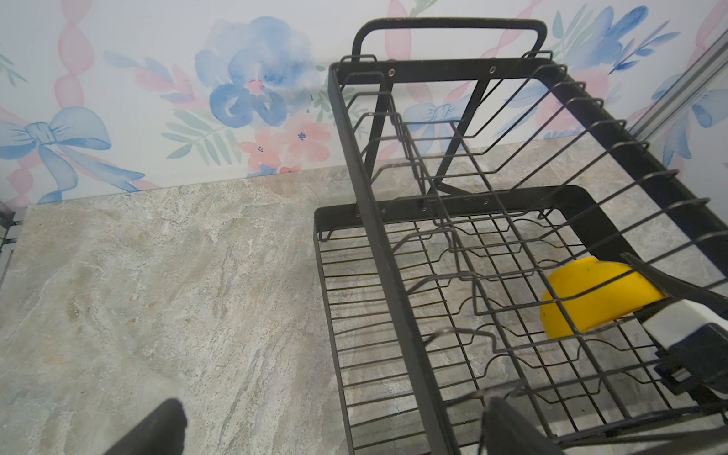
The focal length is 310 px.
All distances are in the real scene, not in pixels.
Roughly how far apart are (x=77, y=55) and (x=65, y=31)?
0.070 feet

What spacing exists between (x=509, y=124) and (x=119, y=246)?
0.68 meters

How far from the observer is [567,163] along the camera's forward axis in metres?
0.64

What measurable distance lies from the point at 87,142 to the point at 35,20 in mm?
137

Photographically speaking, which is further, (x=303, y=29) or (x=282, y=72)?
(x=282, y=72)

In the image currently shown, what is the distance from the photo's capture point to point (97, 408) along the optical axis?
285 mm

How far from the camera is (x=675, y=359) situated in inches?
8.97

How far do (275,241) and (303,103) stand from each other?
0.626 feet

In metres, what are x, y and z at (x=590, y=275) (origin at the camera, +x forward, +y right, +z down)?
(0.329, 0.224, 0.046)

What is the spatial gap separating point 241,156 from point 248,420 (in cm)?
34.4

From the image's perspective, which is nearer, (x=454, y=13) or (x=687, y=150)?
(x=454, y=13)

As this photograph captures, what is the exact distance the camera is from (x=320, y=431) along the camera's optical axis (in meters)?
0.31

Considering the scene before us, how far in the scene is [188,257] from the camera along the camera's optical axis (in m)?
0.39

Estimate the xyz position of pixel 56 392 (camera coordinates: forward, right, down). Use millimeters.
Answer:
(284, -324, 162)

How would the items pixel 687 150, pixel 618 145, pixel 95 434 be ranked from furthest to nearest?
pixel 687 150
pixel 95 434
pixel 618 145

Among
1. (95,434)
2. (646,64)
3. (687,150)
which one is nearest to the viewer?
(95,434)

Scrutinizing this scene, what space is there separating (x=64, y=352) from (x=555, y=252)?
0.66m

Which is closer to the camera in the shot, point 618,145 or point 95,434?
point 618,145

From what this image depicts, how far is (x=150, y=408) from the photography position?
0.29m

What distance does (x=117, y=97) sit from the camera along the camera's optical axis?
35.0 cm

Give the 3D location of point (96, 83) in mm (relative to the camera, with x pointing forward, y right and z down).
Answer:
(332, -313, -157)

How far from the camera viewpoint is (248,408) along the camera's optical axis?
12.29 inches

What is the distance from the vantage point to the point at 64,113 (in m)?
0.34
